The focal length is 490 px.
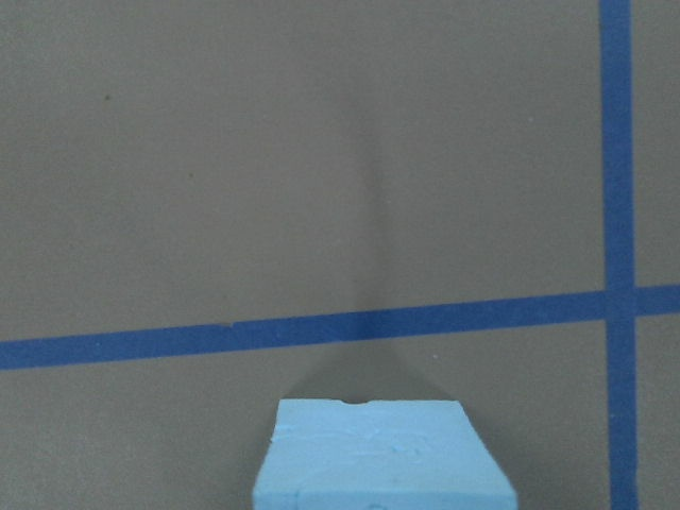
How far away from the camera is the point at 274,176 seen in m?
0.16

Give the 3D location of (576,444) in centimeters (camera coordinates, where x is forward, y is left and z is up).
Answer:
(17.2, -8.2, -6.5)

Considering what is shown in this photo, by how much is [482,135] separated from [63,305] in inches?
5.97

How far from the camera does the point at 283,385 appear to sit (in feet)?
0.56

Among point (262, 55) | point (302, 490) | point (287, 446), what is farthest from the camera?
point (262, 55)

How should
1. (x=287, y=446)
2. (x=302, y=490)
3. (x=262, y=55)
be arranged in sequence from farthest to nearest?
(x=262, y=55) → (x=287, y=446) → (x=302, y=490)

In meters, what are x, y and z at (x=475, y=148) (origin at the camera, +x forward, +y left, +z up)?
(0.162, -0.044, 0.036)

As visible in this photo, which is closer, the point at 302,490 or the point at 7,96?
the point at 302,490

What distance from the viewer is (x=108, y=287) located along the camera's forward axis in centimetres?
16.6

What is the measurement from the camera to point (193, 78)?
0.16 m

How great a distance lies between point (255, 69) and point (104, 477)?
0.15 meters

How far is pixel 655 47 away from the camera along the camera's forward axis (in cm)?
15.9

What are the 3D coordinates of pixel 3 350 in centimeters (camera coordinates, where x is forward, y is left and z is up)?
(16.8, 11.5, -3.2)

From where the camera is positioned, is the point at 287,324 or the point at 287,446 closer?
the point at 287,446

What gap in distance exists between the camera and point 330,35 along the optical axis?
6.24 inches

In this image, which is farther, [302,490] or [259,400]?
[259,400]

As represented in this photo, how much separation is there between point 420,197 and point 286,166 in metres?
0.04

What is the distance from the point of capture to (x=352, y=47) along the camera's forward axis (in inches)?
6.25

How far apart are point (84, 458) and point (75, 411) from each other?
0.02 m

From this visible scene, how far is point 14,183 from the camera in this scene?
16.3cm

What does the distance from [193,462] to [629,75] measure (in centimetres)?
19.6

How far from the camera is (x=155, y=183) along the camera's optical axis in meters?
0.16
